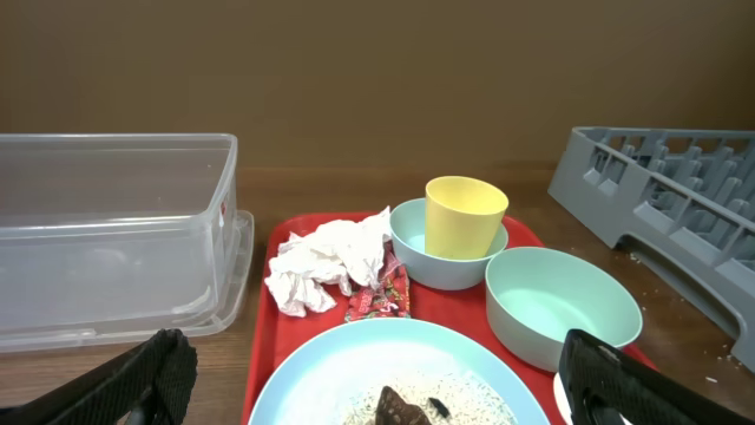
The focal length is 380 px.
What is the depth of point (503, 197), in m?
0.36
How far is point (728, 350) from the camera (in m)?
0.33
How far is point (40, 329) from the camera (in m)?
0.30
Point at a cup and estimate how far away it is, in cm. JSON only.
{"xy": [473, 228], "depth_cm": 33.6}
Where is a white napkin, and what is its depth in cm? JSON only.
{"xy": [339, 253], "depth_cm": 36.5}
